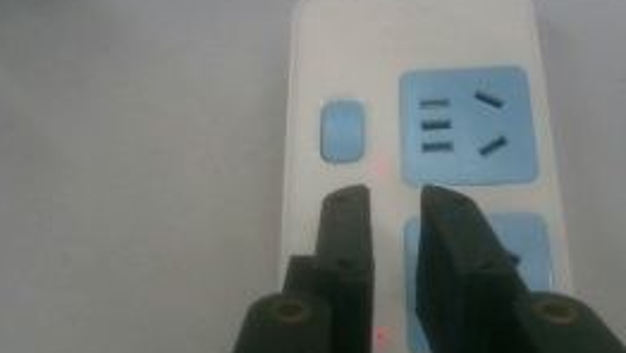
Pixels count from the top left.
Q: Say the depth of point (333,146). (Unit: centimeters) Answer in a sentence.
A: The depth of point (333,146) is 13.8 cm.
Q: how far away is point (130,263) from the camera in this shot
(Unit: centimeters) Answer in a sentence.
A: The estimated depth of point (130,263) from the camera is 16.7 cm.
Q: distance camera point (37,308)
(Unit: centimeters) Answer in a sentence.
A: The distance from the camera to point (37,308) is 16.7 cm.
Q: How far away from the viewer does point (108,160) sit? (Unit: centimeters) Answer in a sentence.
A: From the viewpoint of this photo, point (108,160) is 18.1 cm away.
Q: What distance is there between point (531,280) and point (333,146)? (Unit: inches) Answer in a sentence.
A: A string stretched from point (531,280) to point (333,146) would measure 2.3 in.
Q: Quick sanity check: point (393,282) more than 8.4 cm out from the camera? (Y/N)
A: Y
